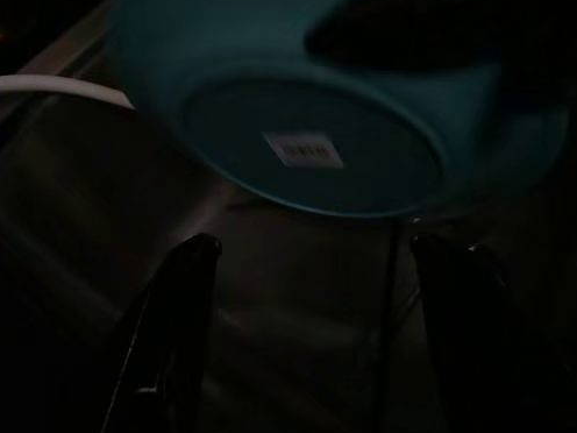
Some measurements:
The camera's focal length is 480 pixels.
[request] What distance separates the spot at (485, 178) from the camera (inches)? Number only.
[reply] 8.2
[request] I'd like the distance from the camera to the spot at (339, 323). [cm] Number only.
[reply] 39.2
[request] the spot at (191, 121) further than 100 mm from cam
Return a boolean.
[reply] true
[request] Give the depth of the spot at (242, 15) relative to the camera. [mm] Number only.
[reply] 156
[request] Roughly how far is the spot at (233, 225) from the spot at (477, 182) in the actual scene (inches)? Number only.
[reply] 11.2
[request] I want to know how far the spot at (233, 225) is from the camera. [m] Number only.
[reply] 0.458
